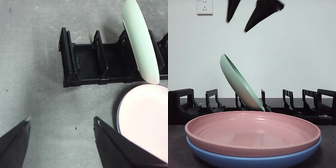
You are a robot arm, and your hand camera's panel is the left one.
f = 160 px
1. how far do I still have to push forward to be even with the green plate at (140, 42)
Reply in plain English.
The green plate at (140, 42) lies ahead of the gripper tips, along the gripper axis, by 7.5 inches.
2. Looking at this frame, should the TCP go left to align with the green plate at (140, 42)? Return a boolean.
false
